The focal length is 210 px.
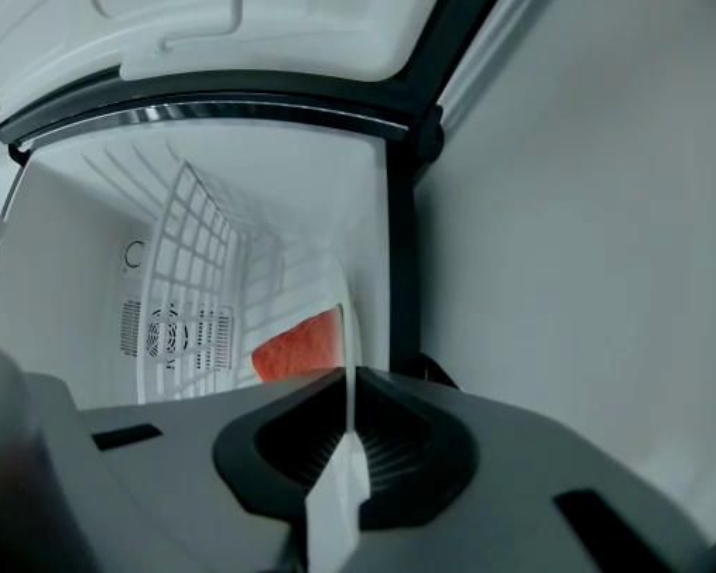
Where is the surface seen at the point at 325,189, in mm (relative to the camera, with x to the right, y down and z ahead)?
(-34, -100, 206)

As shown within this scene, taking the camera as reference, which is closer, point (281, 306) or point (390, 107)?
point (390, 107)

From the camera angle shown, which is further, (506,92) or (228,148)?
(228,148)

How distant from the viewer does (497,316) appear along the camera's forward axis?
109 mm

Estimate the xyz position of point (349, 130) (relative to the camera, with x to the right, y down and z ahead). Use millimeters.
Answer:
(-6, -120, 140)

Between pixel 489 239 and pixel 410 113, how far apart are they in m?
0.099

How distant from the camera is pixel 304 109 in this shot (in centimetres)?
11.7

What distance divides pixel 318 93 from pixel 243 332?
30.8cm

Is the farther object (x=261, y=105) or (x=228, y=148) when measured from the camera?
(x=228, y=148)

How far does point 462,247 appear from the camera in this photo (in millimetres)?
136

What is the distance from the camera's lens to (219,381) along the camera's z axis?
0.272 meters

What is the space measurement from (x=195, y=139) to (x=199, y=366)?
243 mm

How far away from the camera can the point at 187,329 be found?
0.621ft

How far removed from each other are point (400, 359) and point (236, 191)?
0.751 feet

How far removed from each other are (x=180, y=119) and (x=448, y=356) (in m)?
0.270

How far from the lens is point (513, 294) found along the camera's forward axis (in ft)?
0.327

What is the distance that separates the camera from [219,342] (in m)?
0.280

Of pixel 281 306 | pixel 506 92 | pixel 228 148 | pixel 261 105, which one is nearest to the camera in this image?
pixel 506 92

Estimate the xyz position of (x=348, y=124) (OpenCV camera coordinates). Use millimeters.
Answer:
(-7, -120, 133)

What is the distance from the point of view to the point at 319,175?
18.4 cm

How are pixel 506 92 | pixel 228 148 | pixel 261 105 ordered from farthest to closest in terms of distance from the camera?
pixel 228 148 > pixel 261 105 > pixel 506 92

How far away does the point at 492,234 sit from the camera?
0.113 m

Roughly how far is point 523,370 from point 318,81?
196mm
